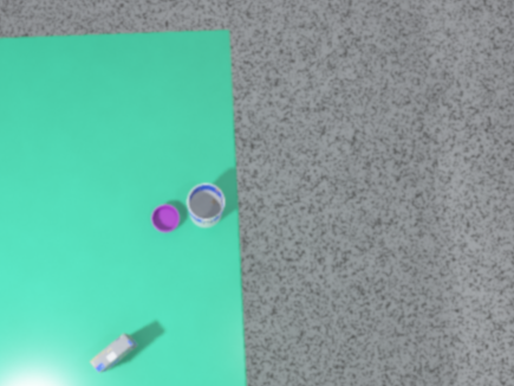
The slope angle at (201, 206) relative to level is 1 degree.
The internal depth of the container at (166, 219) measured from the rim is 1.5 cm.
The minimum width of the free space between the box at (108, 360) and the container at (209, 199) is 15.7 cm.
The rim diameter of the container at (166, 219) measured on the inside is 3.1 cm.
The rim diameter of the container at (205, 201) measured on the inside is 4.2 cm.
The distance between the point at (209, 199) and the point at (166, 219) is 6.1 cm.
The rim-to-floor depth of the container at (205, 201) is 5.1 cm.
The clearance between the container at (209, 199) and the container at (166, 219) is 1.3 cm.
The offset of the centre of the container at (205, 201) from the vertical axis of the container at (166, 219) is 5.1 cm.
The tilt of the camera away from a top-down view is 14 degrees.
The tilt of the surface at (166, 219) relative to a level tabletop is 0 degrees.
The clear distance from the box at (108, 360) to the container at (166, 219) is 13.1 cm.
